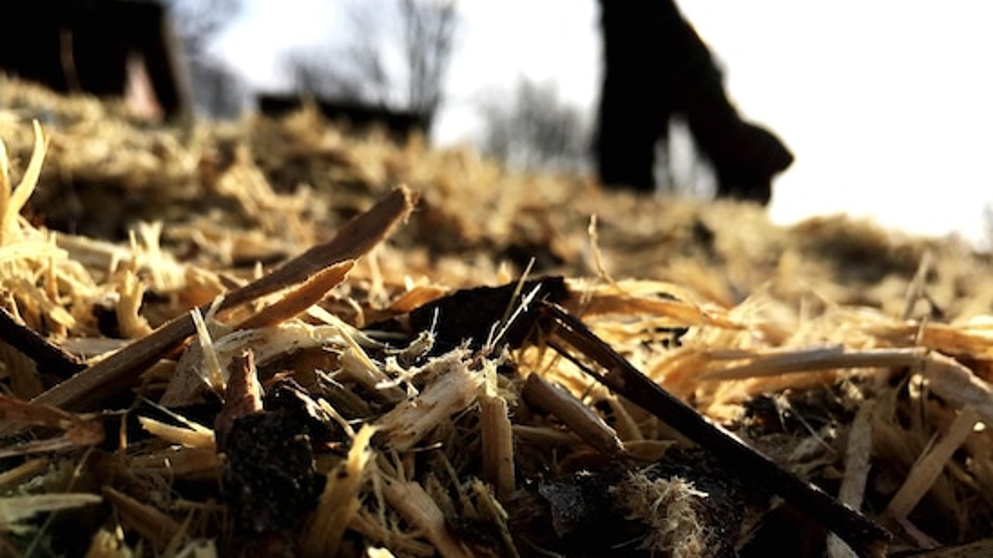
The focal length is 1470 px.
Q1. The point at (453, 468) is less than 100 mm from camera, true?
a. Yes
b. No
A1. b

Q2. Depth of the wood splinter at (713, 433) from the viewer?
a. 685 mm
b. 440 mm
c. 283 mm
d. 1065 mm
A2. c

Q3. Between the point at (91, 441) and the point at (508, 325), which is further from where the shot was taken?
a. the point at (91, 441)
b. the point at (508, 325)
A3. b

